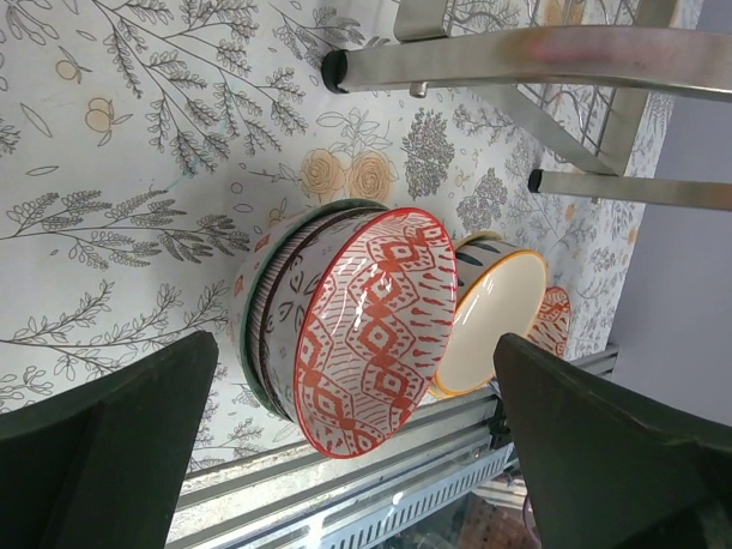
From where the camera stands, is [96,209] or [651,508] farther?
[96,209]

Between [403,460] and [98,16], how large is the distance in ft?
1.26

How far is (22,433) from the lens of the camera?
67 mm

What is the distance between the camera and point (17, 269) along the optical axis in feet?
0.60

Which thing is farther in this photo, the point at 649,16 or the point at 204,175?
the point at 649,16

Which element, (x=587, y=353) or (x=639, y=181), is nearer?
(x=639, y=181)

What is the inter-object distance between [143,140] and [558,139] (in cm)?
27.5

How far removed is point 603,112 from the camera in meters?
0.52

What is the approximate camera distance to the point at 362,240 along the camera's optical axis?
0.24 meters

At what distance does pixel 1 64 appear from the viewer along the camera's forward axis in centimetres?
16.6

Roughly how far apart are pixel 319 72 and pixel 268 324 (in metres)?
0.15

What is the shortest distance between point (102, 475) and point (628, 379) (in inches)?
35.42

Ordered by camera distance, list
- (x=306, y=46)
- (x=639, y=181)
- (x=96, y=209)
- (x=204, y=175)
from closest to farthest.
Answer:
(x=96, y=209) < (x=204, y=175) < (x=306, y=46) < (x=639, y=181)

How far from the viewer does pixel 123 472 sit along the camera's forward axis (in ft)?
0.30

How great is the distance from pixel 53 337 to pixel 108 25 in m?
0.13

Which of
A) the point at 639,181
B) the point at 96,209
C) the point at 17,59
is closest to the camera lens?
the point at 17,59

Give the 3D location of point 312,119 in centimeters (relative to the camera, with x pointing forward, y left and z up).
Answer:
(26.4, 3.1, 8.8)

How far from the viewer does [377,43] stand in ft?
0.93

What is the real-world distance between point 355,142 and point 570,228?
1.169 feet

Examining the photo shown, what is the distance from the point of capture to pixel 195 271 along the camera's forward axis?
23.7cm

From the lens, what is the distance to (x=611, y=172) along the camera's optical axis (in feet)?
1.31

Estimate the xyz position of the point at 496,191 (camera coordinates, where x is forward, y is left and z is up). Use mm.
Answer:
(414, -116, 74)

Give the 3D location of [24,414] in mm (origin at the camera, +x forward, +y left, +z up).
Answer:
(80, 60, -25)
